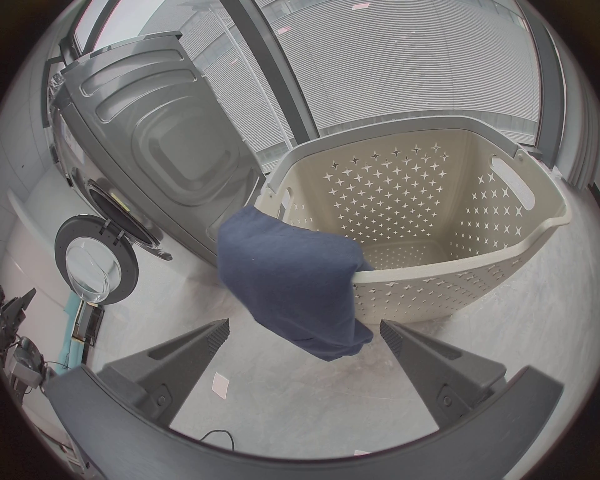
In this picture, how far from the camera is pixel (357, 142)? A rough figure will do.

I'd estimate 26 centimetres.

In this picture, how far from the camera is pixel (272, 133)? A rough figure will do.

I'd estimate 79 centimetres.

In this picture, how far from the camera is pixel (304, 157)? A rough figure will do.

I'd estimate 29 centimetres.

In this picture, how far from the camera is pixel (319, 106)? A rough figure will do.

I'd estimate 64 centimetres.

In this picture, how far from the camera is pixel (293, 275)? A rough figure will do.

I'd estimate 11 centimetres.

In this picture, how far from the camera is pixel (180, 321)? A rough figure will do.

I'd estimate 62 centimetres.

